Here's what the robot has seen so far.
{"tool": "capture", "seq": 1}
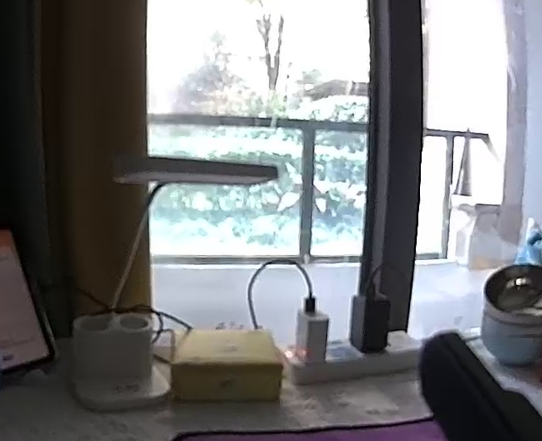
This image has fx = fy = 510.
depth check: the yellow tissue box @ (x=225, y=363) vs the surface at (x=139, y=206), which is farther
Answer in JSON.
{"result": "surface at (x=139, y=206)"}
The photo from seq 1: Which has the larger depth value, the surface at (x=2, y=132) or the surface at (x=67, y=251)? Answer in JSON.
{"result": "surface at (x=67, y=251)"}
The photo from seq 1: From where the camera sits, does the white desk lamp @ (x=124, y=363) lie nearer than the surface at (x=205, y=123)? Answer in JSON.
{"result": true}
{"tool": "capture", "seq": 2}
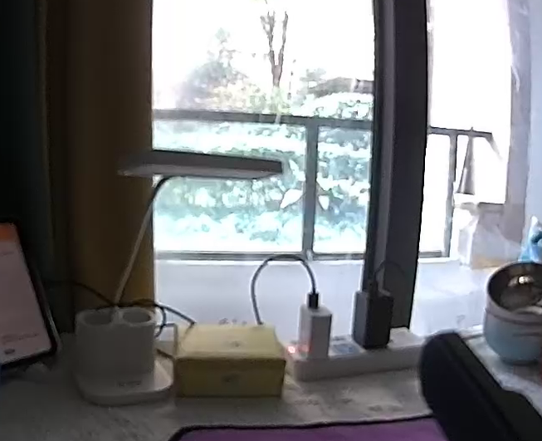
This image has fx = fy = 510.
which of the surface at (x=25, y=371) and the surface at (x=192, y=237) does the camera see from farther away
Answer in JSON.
{"result": "surface at (x=192, y=237)"}
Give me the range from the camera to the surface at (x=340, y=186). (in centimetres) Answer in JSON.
{"result_cm": 85.3}
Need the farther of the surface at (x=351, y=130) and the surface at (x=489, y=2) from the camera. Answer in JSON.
{"result": "surface at (x=489, y=2)"}
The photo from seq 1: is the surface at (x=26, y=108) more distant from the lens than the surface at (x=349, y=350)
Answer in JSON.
{"result": false}
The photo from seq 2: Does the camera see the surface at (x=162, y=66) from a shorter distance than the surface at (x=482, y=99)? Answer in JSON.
{"result": true}
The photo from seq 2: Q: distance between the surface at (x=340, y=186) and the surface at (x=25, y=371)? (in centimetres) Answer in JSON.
{"result_cm": 56.9}
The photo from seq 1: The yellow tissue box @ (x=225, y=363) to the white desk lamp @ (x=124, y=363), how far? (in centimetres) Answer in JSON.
{"result_cm": 11.3}
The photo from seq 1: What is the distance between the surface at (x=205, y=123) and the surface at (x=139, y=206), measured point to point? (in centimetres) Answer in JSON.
{"result_cm": 22.1}
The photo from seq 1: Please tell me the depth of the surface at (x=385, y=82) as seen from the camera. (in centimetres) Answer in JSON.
{"result_cm": 78.0}
